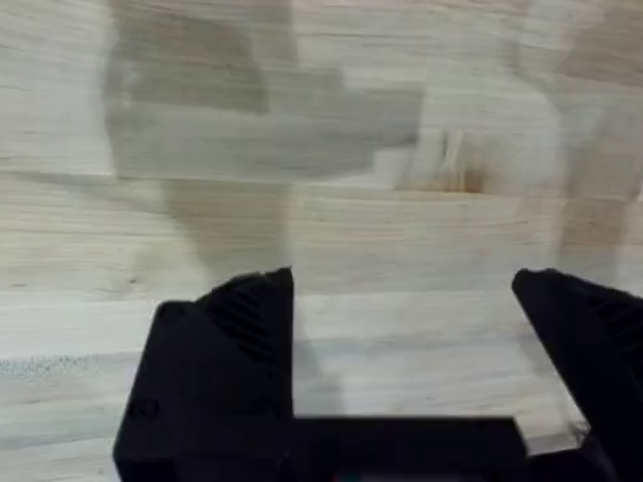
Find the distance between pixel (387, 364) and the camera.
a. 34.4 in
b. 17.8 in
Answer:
b
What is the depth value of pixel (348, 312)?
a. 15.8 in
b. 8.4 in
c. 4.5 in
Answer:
a
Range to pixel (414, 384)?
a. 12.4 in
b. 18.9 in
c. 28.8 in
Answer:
b
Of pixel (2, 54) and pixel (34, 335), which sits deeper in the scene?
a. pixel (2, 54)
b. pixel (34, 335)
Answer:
b
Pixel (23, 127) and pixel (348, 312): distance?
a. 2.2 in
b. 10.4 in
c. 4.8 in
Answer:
b
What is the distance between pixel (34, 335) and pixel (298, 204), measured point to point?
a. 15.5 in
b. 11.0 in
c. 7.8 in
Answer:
c
